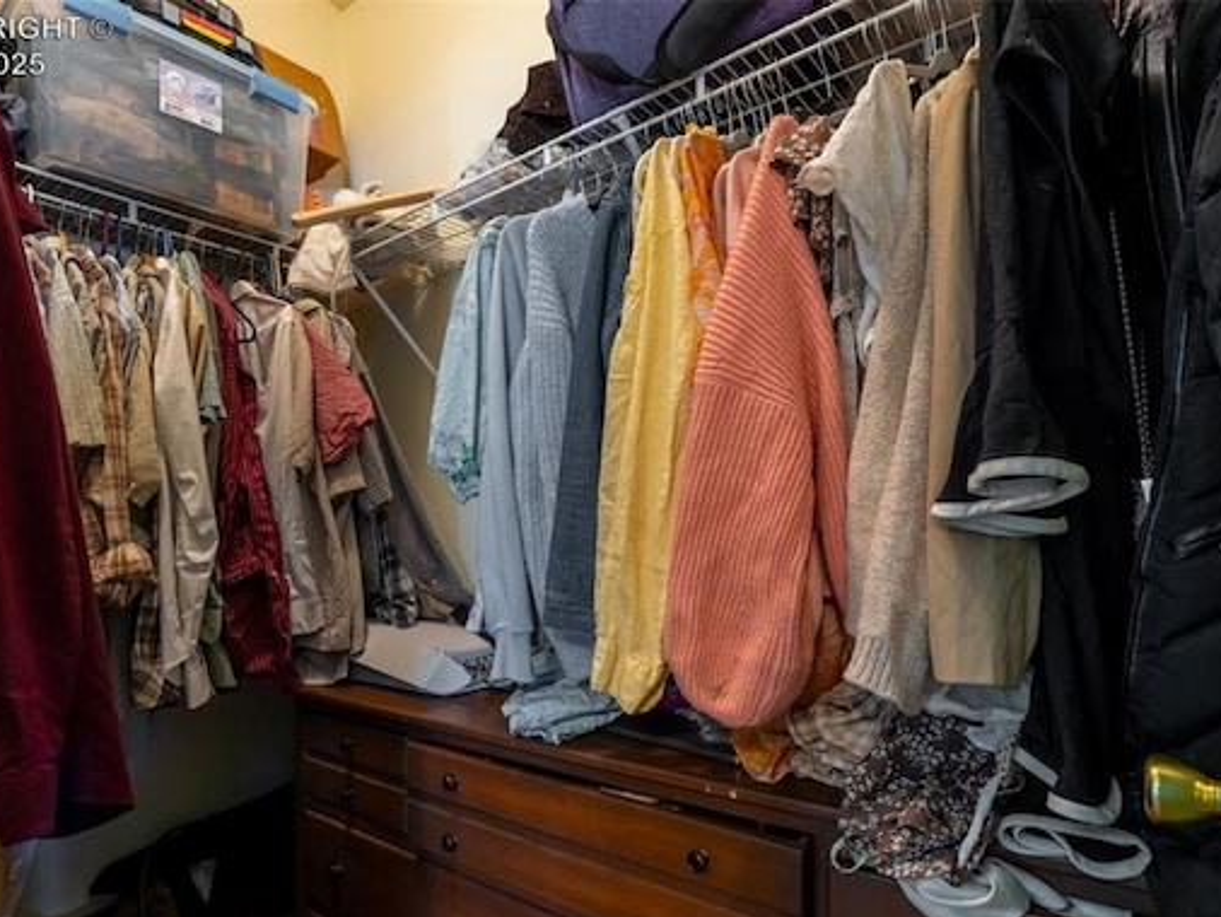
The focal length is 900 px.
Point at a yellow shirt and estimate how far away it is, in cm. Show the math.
Pixel: (645, 433)
Endpoints: (626, 708), (669, 143)
Apparent size = √((669 − 626)² + (708 − 143)²) = 567 px
Physical size ≈ 71.8 cm
Depth = focal length × physical size / apparent size = 900 × 71.8 / 567 = 114.0 cm
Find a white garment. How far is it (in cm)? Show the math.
Pixel: (182, 500)
Endpoints: (172, 264), (191, 708)
Apparent size = √((191 − 172)² + (708 − 264)²) = 444 px
Physical size ≈ 71.6 cm
Depth = focal length × physical size / apparent size = 900 × 71.6 / 444 = 145.1 cm
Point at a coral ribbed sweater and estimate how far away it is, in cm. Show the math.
Pixel: (761, 474)
Endpoints: (742, 725), (785, 117)
Apparent size = √((785 − 742)² + (725 − 117)²) = 610 px
Physical size ≈ 69.3 cm
Depth = focal length × physical size / apparent size = 900 × 69.3 / 610 = 102.2 cm
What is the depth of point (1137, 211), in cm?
91.3
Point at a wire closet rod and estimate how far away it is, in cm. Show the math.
Pixel: (148, 220)
Endpoints: (20, 179), (288, 259)
Apparent size = √((288 − 20)² + (259 − 179)²) = 280 px
Physical size ≈ 50.7 cm
Depth = focal length × physical size / apparent size = 900 × 50.7 / 280 = 163.0 cm
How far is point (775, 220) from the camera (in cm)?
106.0
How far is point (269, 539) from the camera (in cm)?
155.3
